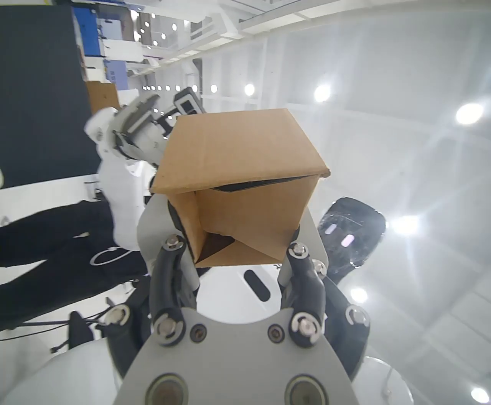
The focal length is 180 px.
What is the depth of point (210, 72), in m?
6.537
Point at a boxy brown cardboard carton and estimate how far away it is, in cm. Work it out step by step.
Location: (239, 176)
Edges: (155, 192), (316, 184)
Apparent size = √((316 − 155)² + (192 − 184)²) = 161 px
Actual size ≈ 7.5 cm
Depth = focal length × actual size / apparent size = 180 × 7.5 / 161 = 8.4 cm
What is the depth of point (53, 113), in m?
0.751
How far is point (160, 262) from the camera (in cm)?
8.0
